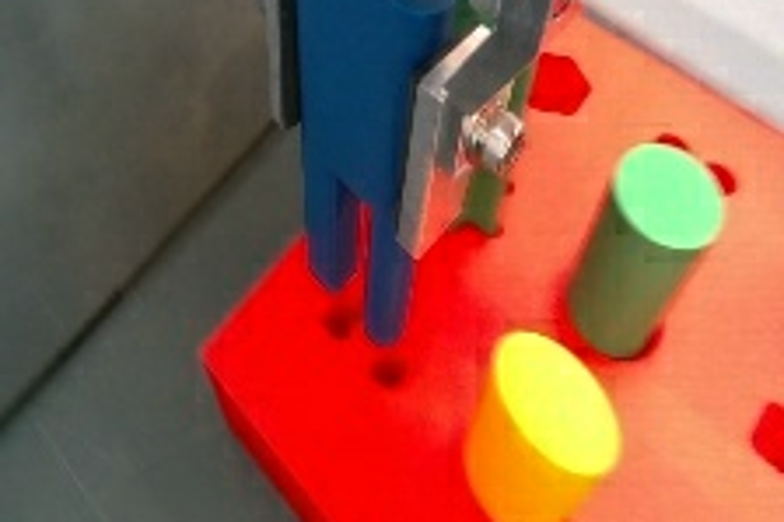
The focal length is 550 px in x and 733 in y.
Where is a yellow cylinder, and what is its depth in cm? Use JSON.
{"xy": [544, 432], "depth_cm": 13.8}
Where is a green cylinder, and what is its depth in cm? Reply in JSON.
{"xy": [642, 243], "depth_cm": 16.5}
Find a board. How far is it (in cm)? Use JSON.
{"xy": [327, 446], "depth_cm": 19.2}
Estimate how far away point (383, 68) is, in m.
0.12
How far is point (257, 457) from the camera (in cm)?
23.0
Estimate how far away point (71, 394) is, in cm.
26.1
